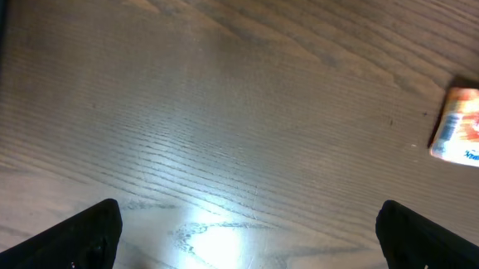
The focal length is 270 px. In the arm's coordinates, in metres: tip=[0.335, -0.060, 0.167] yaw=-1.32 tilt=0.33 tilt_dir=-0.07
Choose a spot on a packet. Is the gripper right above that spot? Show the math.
Packet: pixel (476, 112)
Going straight down, the gripper lands at: (227, 129)
Offset right in the image ≈ 0.243 m
Offset up in the image ≈ 0.021 m
Image right, in the arm's axes = (cos(yaw), sin(yaw)) = (cos(-1.32), sin(-1.32)) = (0.248, -0.969)
Image up, in the arm's axes = (-sin(yaw), cos(yaw)) = (0.969, 0.248)
Move = offset right * image right + offset up * image up = 0.243 * (0.248, -0.969) + 0.021 * (0.969, 0.248) = (0.081, -0.230) m
Goal = tip + move = (0.335, -0.060) + (0.081, -0.230) = (0.416, -0.290) m
Distance to move = sqrt(0.081^2 + (-0.230)^2) = 0.244 m
Lined up (within 0.02 m)? 0.244 >= 0.02, so no
